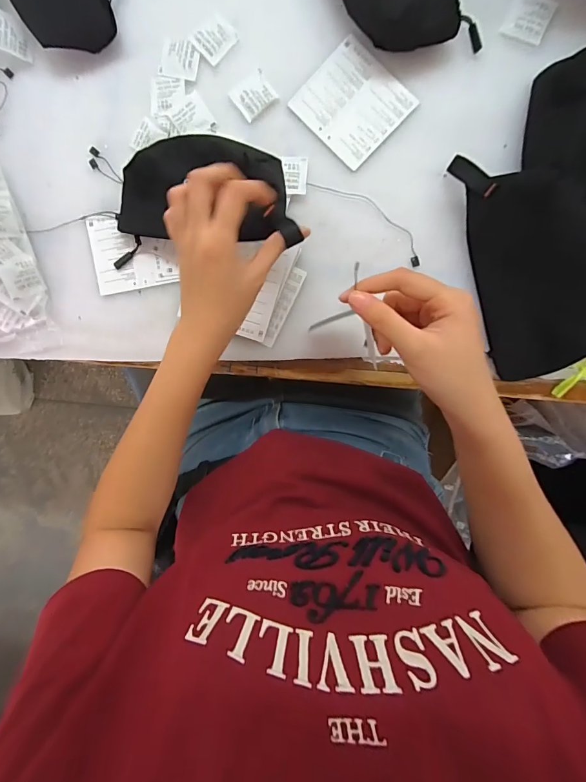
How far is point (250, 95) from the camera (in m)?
0.403
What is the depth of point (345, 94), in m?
0.391
